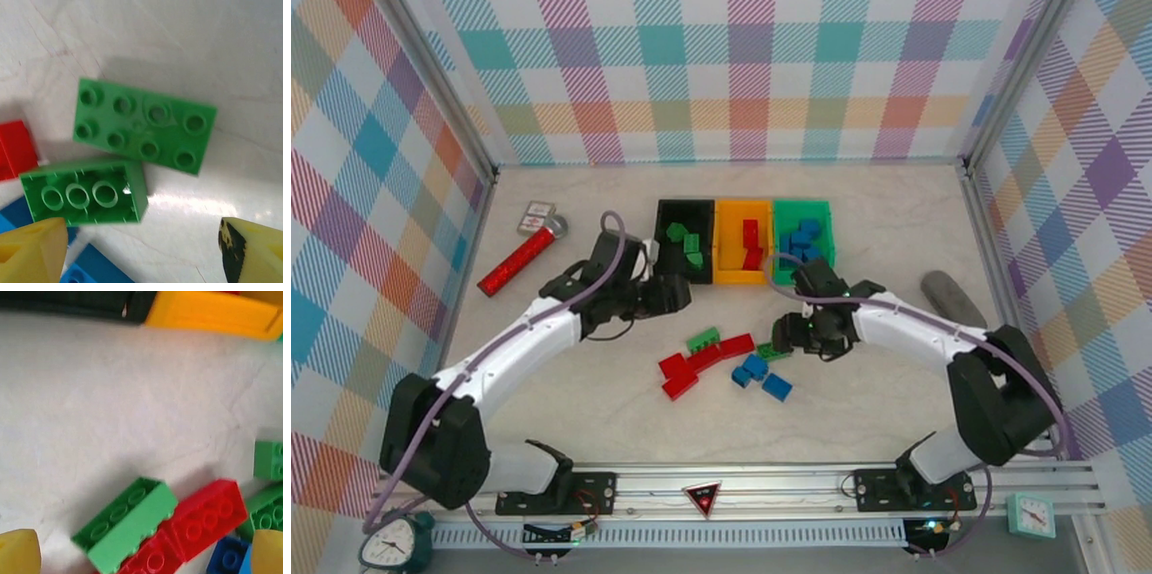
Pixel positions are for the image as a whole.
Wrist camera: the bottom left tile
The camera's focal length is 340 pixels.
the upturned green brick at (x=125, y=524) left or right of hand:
left
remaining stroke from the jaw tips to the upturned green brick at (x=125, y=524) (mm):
85
